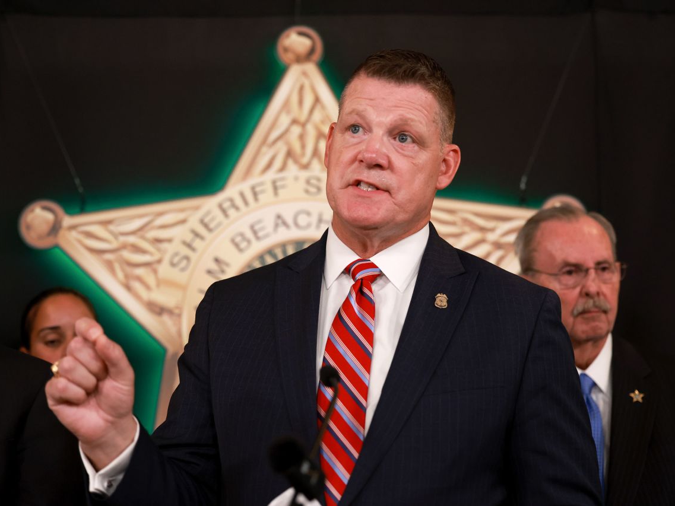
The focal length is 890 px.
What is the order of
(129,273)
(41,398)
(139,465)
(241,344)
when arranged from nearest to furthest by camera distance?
(139,465) → (241,344) → (41,398) → (129,273)

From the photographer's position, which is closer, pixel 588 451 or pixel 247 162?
pixel 588 451

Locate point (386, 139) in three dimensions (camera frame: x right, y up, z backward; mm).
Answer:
(107, 247, -1922)

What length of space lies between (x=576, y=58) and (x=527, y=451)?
7.96 feet

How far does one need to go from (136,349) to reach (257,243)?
2.19 feet

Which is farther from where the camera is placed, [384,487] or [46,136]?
[46,136]

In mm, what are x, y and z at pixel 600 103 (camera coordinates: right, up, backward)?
(1098, 625, -3720)

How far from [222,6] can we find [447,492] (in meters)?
2.64

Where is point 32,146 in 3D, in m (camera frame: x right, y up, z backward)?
(-1.27, 0.44, -3.69)

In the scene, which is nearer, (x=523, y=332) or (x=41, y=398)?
(x=523, y=332)

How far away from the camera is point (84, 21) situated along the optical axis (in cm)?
374

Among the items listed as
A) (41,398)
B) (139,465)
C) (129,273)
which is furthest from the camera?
(129,273)

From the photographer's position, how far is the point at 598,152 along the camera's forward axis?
370 cm

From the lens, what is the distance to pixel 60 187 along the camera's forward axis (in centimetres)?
369

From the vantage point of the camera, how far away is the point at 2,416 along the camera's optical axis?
7.62ft

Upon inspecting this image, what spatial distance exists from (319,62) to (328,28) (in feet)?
0.49

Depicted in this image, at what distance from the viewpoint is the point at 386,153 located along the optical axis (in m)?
1.90

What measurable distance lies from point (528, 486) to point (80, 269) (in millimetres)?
2462

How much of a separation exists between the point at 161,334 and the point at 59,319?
418mm

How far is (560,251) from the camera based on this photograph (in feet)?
10.5

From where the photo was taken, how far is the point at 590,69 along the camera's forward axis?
12.3 feet

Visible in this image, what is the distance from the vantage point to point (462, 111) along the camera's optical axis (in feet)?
12.2

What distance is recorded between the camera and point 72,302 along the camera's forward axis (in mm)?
3552
